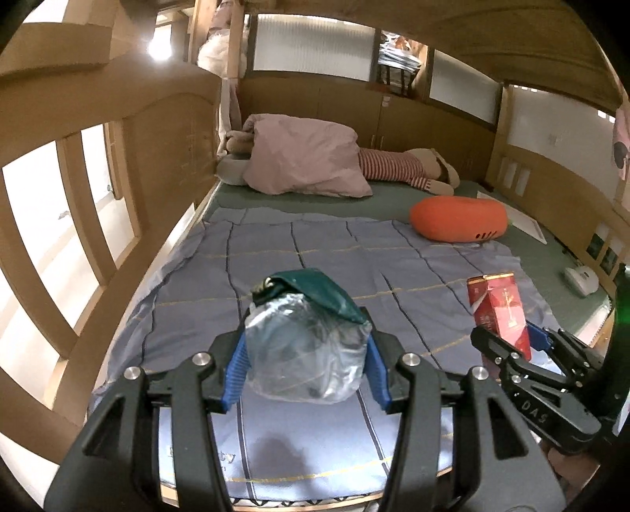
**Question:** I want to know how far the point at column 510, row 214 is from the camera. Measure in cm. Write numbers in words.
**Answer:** one hundred three centimetres

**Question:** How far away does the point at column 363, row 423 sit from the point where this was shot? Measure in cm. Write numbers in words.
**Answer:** twenty-six centimetres

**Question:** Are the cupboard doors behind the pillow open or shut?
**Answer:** The cupboard doors are shut.

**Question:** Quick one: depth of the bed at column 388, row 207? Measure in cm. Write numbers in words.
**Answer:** eighty-five centimetres

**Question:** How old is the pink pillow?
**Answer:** I can't tell the pillow's age from the photo.

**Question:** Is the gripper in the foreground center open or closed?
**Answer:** It is partly open, with its jaws apart around a clear plastic bundle with a green top.

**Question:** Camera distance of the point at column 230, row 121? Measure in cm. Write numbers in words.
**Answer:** ninety-seven centimetres

